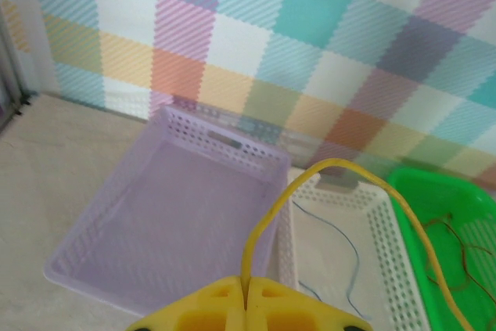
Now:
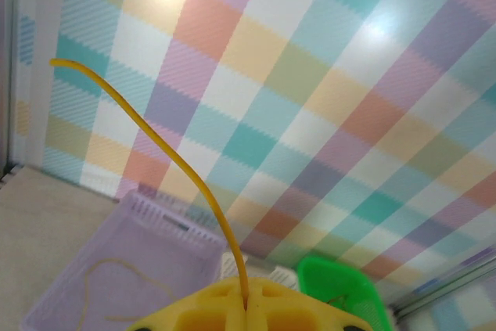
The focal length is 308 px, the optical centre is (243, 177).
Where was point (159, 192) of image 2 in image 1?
[199, 103]
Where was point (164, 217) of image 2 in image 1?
[209, 134]
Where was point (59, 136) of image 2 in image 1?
[64, 45]
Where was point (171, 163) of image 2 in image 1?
[207, 59]
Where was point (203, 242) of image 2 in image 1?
[262, 160]
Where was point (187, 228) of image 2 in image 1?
[239, 146]
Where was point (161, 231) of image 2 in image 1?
[208, 153]
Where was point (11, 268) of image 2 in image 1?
[40, 208]
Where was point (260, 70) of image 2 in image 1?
out of view
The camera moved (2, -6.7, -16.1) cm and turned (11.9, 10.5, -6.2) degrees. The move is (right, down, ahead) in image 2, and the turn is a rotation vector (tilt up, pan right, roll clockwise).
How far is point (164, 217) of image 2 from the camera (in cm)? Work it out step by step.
Match in image 1: (209, 134)
Lens distortion: small
Without the rotation = (209, 134) rotated by (-11.9, -10.5, 6.2) degrees = (152, 191)
Shift in y = 191 − 217 = -26 px
Pixels from centre = 191 − 177 = 14 px
Depth = (focal length × move down − pixels from centre × move ahead) ÷ shift = (308 × (-6.7) − 14 × (-16.1)) ÷ (-26) = (-2063.6 − (-225.4)) ÷ (-26) = -1838.2 ÷ (-26) = 70.7 cm
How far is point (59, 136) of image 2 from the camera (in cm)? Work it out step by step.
Match in image 1: (64, 45)
Lens distortion: small
Without the rotation = (64, 45) rotated by (-11.9, -10.5, 6.2) degrees = (10, 82)
Shift in y = 82 − 136 = -54 px
Pixels from centre = 82 − 177 = -95 px
Depth = (focal length × move down − pixels from centre × move ahead) ÷ shift = (308 × (-6.7) − (-95) × (-16.1)) ÷ (-54) = (-2063.6 − 1529.5) ÷ (-54) = -3593.1 ÷ (-54) = 66.5 cm
